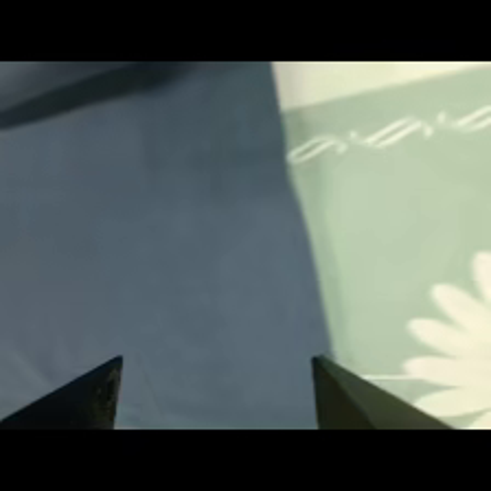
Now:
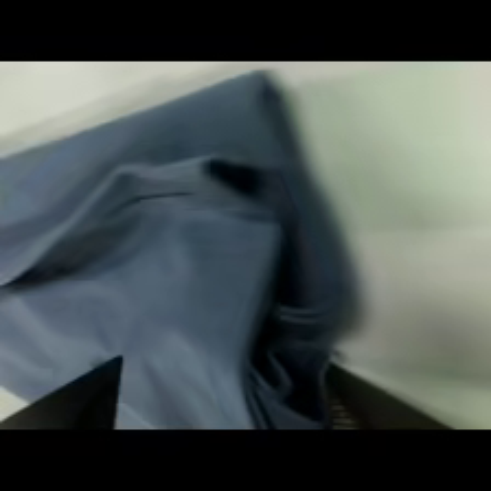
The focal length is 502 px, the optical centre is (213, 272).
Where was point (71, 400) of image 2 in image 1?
on the gripper
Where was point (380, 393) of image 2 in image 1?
on the gripper
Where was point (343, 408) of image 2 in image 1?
on the gripper
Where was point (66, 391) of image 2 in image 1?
on the gripper
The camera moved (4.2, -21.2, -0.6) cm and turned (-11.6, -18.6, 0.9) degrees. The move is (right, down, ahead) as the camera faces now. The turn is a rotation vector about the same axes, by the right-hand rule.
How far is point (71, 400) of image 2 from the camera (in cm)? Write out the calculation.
In image 1: it moves with the camera, so can't triangulate
Depth by eye ≈ 15.0 cm
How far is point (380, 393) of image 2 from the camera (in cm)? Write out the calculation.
In image 1: it moves with the camera, so can't triangulate
Depth by eye ≈ 15.4 cm
